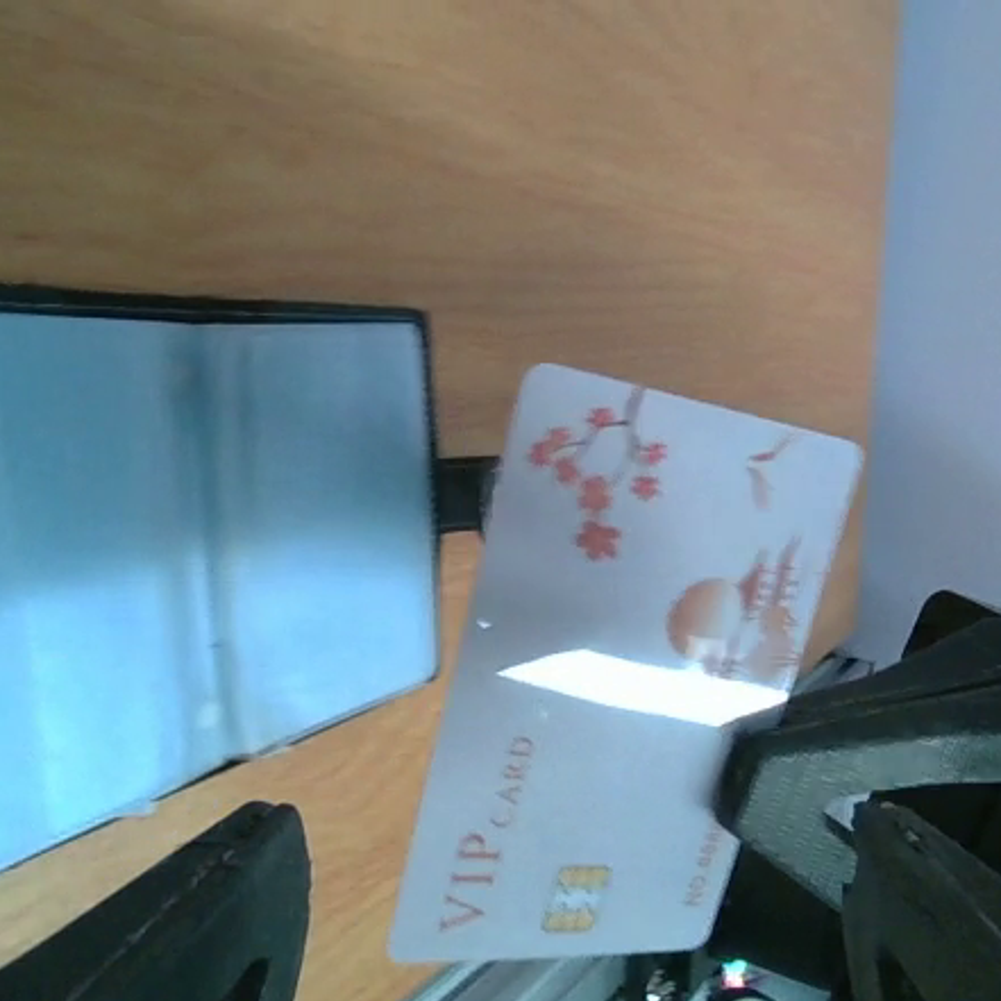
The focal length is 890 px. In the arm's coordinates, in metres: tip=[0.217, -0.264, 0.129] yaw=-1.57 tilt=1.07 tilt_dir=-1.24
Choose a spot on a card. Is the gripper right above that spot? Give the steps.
Card: pixel (663, 527)
Going straight down, the gripper lands at: (17, 675)
Gap right in the picture ≈ 0.034 m
Gap up in the picture ≈ 0.030 m
Picture right, in the arm's axes = (cos(yaw), sin(yaw)) = (cos(-1.57), sin(-1.57)) = (0.001, -1.000)
Picture up, in the arm's axes = (-sin(yaw), cos(yaw)) = (1.000, 0.001)
Move = gap right × picture right + gap up × picture up = 0.034 × (0.001, -1.000) + 0.030 × (1.000, 0.001) = (0.030, -0.034) m
New position = tip + move = (0.217, -0.264) + (0.030, -0.034) = (0.247, -0.298) m
Length of the move = √(0.030² + (-0.034)²) = 0.045 m
Lined up (within 0.02 m)? 0.045 ≥ 0.02, so no
